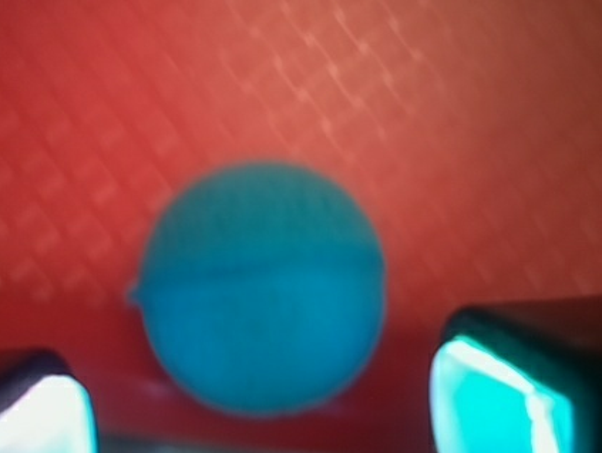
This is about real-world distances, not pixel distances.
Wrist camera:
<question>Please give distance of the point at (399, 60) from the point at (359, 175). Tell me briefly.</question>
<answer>I'd say 2.9 cm.</answer>
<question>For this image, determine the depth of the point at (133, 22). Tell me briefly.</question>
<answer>Roughly 10.2 cm from the viewpoint.</answer>
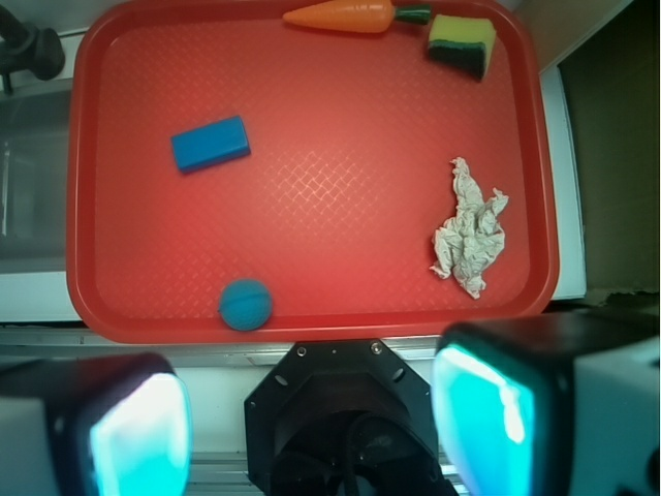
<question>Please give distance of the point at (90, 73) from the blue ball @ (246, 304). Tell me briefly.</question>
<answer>I'd say 25.5 cm.</answer>
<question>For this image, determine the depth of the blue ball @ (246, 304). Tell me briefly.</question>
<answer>Roughly 26.5 cm from the viewpoint.</answer>
